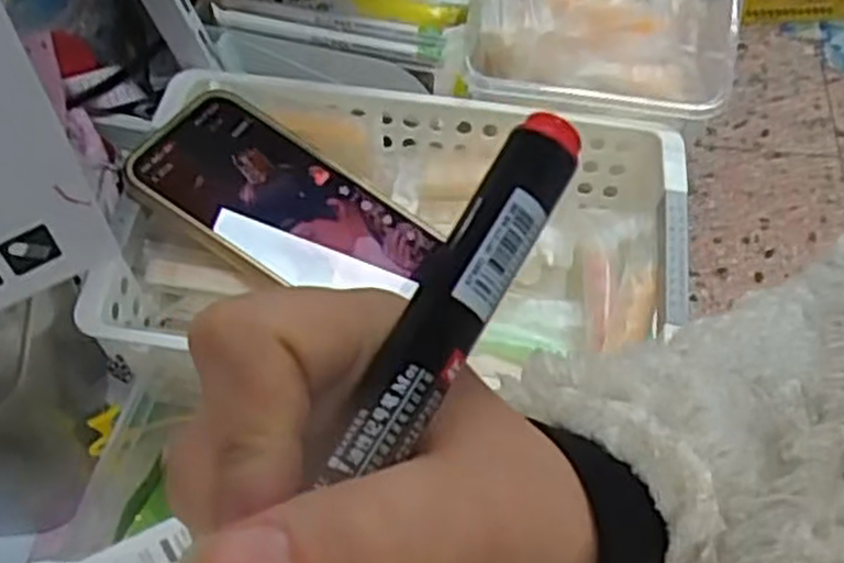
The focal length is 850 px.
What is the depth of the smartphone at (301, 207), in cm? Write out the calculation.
Edge pixels: (162, 127), (409, 298)
True size across the view ≈ 14.4 cm
Apparent size = sqrt((409 - 162)^2 + (298 - 127)^2) = 300 px
Depth = focal length * true size / apparent size = 850 * 14.4 / 300 = 40.8 cm
